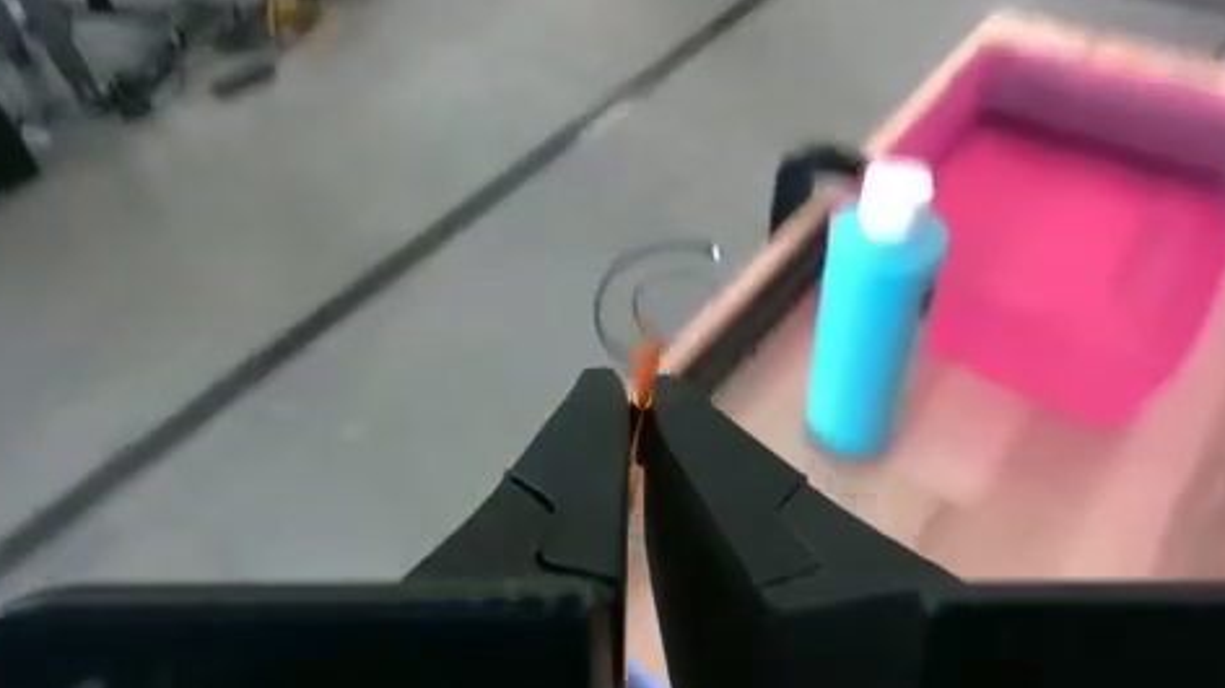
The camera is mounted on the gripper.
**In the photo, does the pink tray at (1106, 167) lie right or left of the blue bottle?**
right

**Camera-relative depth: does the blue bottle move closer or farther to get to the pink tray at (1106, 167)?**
farther

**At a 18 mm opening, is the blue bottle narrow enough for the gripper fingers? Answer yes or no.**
no

